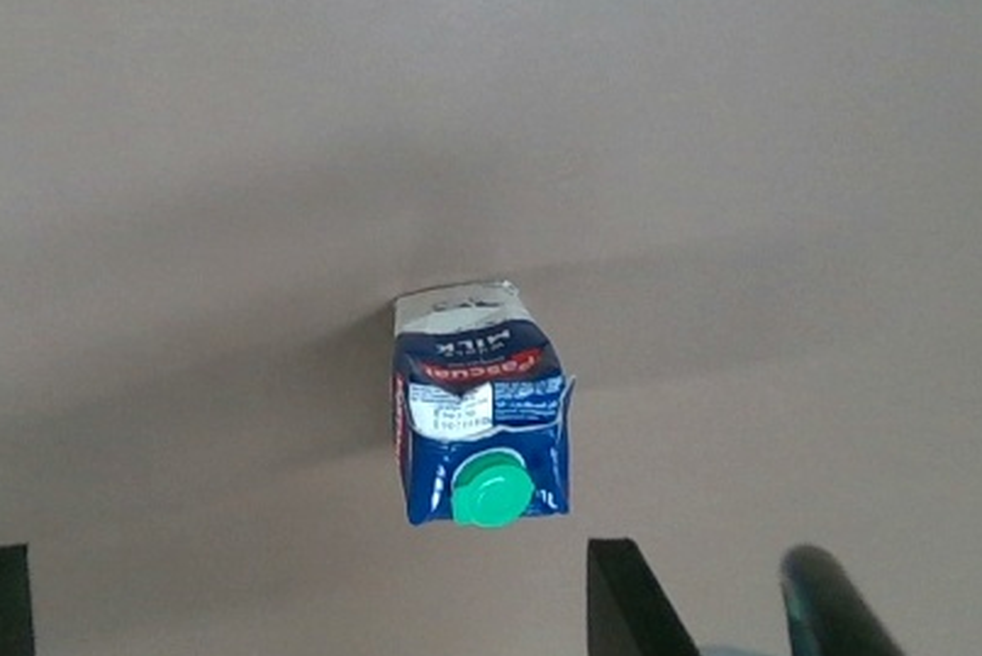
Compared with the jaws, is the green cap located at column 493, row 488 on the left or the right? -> The green cap located at column 493, row 488? right.
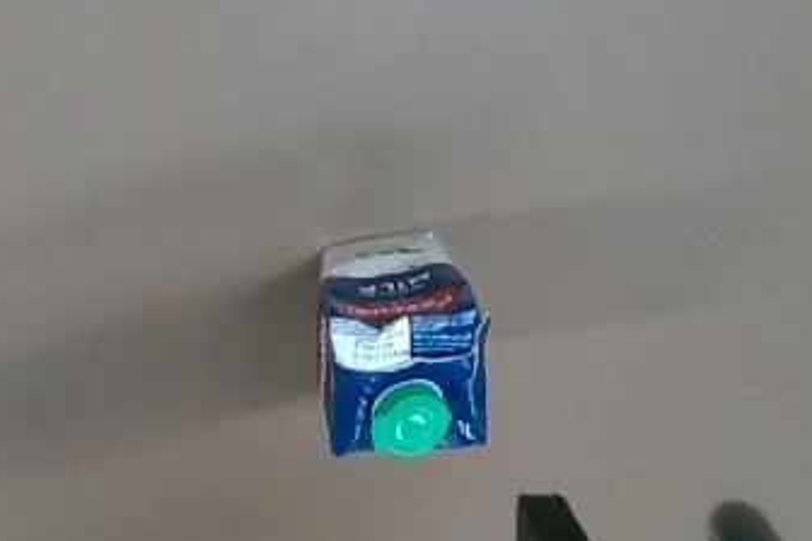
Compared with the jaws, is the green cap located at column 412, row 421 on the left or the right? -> The green cap located at column 412, row 421? right.
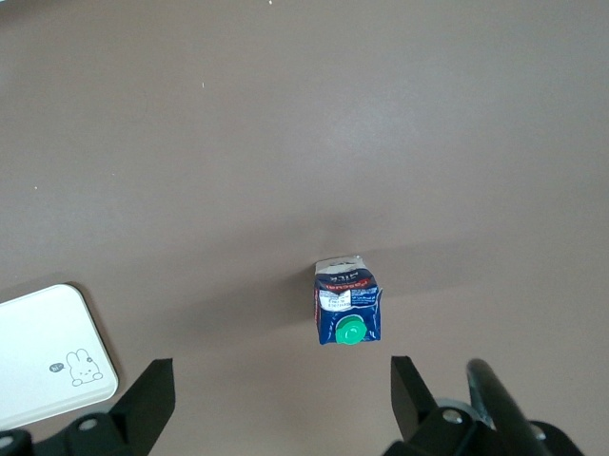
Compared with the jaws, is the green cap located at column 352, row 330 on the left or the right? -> The green cap located at column 352, row 330? right.
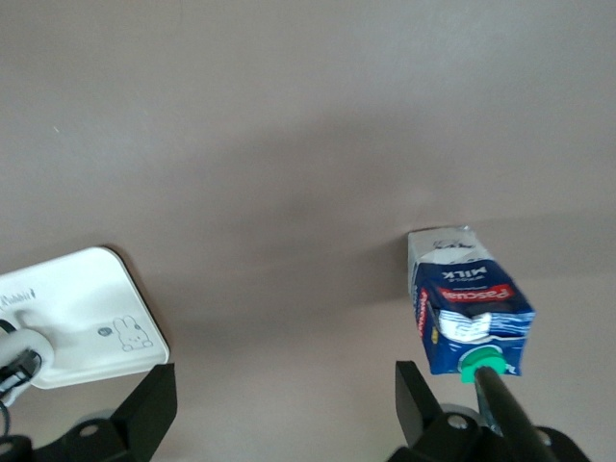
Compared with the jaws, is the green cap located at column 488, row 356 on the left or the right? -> The green cap located at column 488, row 356? right.
